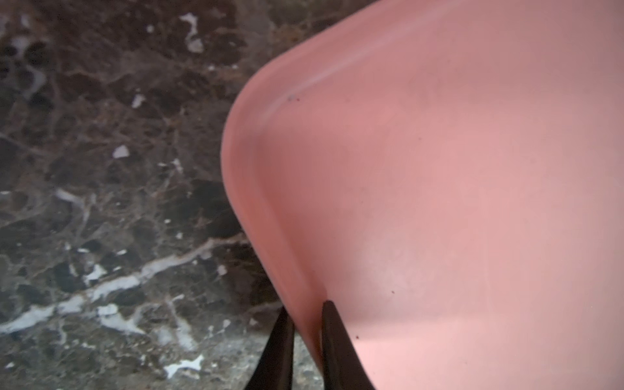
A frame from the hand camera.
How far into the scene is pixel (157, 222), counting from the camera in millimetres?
90 mm.
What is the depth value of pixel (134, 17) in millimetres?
78 mm.
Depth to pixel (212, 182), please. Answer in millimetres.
87 mm.
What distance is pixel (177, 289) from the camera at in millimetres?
95 mm.
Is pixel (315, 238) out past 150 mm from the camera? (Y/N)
N.
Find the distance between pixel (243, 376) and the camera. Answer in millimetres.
102 mm.
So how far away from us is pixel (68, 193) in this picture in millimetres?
87 mm.
